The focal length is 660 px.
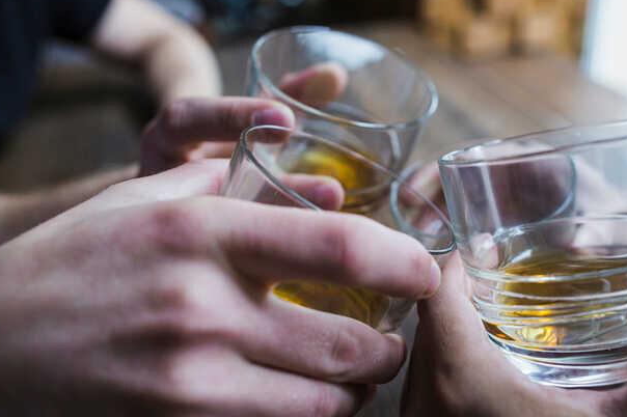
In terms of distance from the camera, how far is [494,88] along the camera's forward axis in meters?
1.11

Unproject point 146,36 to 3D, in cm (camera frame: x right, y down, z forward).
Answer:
(-32, -33, 134)

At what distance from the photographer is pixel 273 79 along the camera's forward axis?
58 cm

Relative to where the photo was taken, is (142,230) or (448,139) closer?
(142,230)

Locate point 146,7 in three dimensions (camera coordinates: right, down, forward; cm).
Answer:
(-33, -40, 141)

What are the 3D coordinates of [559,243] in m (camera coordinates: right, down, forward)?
(0.16, 0.02, 0.42)

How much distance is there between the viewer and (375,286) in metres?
0.30

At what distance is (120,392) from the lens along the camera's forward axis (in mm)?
297

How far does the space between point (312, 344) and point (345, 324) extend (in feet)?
0.06

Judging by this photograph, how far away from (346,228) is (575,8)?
1422 mm

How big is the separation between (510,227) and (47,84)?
3.95 feet

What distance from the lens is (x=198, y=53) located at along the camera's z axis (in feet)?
4.05

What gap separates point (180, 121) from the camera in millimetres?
487

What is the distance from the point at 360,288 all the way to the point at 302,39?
1.11 feet

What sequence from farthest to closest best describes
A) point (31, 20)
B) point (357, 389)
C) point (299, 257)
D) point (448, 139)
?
point (31, 20), point (448, 139), point (357, 389), point (299, 257)

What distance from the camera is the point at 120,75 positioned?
139 cm

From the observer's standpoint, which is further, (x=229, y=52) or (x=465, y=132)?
(x=229, y=52)

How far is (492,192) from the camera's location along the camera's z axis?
0.37m

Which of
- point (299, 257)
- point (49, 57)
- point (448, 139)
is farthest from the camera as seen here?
point (49, 57)

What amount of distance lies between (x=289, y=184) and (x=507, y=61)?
0.92m

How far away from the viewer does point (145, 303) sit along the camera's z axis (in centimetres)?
29

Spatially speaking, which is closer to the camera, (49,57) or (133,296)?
(133,296)

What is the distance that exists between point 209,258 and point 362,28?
132 cm
